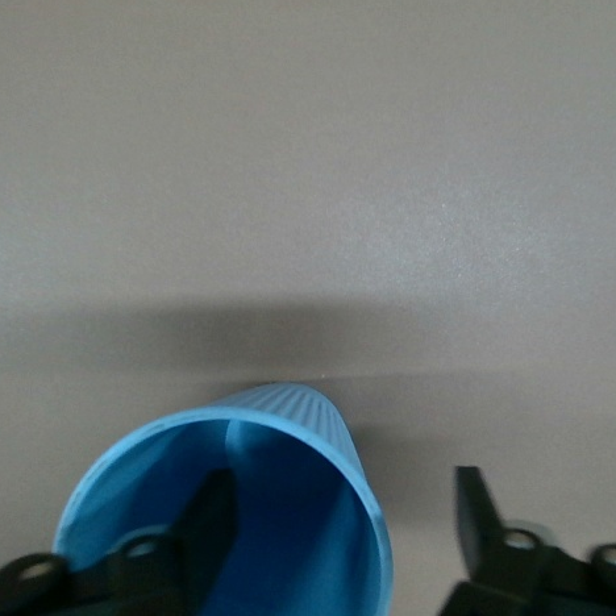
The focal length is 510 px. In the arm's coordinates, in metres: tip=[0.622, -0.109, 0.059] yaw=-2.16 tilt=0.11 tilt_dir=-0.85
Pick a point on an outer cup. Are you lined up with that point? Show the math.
Outer cup: at (309, 556)
Spot straight below the gripper: (348, 441)
Error right in the image ≈ -0.014 m
Error up in the image ≈ -0.035 m
Image right, in the arm's axes = (cos(yaw), sin(yaw)) = (cos(-2.16), sin(-2.16)) = (-0.556, -0.831)
Image up, in the arm's axes = (-sin(yaw), cos(yaw)) = (0.831, -0.556)
Move = error right × image right + error up × image up = -0.014 × (-0.556, -0.831) + (-0.035) × (0.831, -0.556) = (-0.021, 0.031) m
New position = tip + move = (0.622, -0.109) + (-0.021, 0.031) = (0.601, -0.078) m
Distance to move = √((-0.021)² + 0.031²) = 0.037 m
Lined up (within 0.02 m)? 0.037 ≥ 0.02, so no
